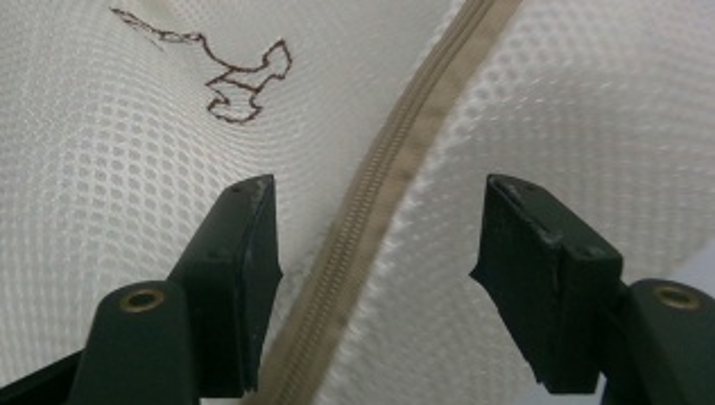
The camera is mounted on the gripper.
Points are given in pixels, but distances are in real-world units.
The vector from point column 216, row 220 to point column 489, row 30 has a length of 66 millimetres.
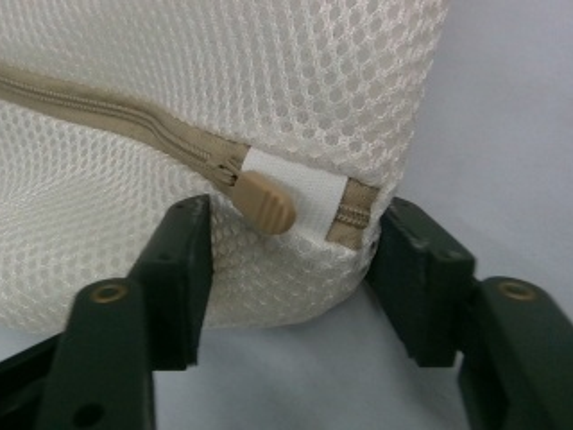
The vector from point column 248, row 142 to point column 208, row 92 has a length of 22 millimetres.
